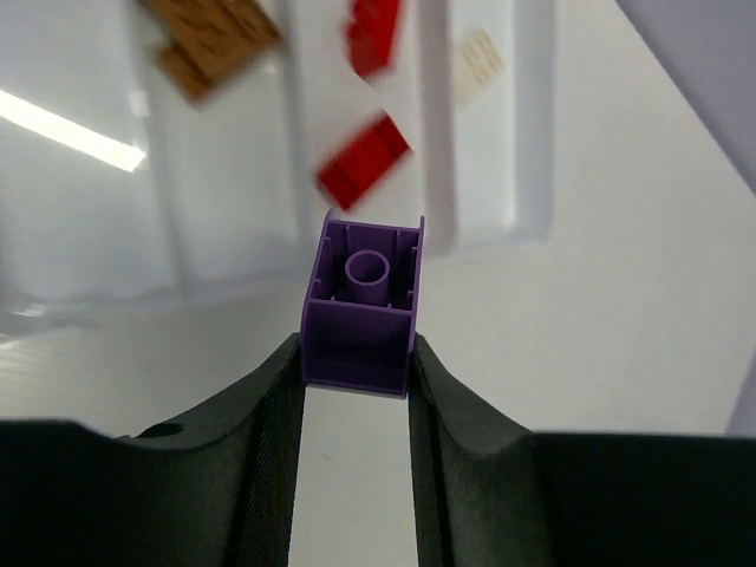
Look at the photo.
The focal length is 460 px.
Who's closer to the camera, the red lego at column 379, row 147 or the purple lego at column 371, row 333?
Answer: the purple lego
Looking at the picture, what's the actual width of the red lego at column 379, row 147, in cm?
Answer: 2.9 centimetres
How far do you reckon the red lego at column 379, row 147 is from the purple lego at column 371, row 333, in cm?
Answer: 18.9 centimetres
